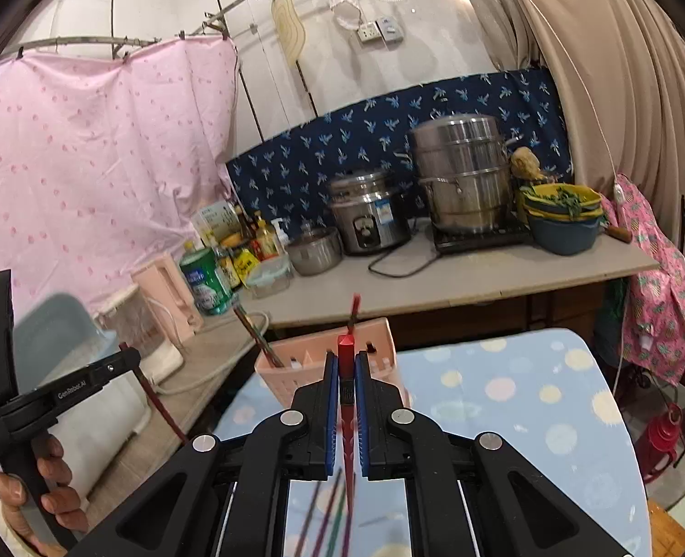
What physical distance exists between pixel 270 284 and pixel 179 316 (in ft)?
0.976

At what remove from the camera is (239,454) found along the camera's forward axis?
2.43 inches

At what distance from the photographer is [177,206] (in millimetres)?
953

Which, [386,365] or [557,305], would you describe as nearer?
[386,365]

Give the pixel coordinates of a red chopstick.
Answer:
(347, 397)

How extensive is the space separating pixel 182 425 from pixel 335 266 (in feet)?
2.188

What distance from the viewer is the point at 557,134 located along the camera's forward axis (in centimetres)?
68.7

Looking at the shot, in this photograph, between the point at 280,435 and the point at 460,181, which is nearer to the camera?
the point at 280,435

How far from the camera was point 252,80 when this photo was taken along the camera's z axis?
1054mm

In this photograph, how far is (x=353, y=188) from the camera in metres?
0.833

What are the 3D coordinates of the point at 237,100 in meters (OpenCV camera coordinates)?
(-0.511, -0.866, 1.112)

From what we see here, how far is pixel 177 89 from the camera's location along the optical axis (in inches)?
31.81

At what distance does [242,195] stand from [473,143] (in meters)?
1.033

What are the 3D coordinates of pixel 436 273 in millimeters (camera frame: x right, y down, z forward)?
(235, -15, 683)

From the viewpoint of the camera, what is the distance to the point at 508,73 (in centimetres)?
70.9

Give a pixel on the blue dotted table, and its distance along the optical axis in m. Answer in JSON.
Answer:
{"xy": [506, 397], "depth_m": 0.334}

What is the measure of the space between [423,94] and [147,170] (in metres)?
1.030

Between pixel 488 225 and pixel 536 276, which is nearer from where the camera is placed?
pixel 536 276

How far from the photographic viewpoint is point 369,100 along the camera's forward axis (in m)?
0.911
